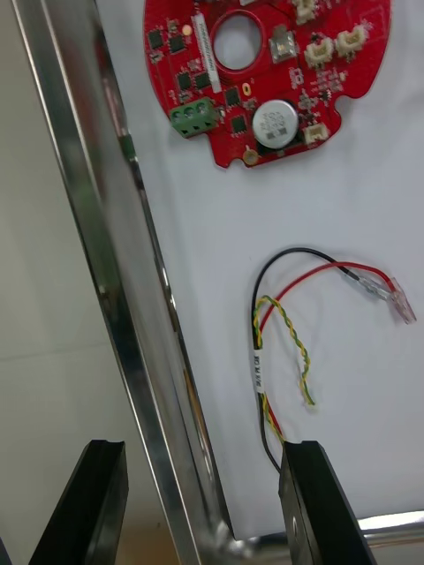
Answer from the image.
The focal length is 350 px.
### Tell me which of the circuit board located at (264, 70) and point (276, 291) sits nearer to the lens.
the circuit board located at (264, 70)

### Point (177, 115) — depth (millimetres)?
134 mm

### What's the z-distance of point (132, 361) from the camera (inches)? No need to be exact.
6 in

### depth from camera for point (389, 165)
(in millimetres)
147 mm

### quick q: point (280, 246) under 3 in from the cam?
no

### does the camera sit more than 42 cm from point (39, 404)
no

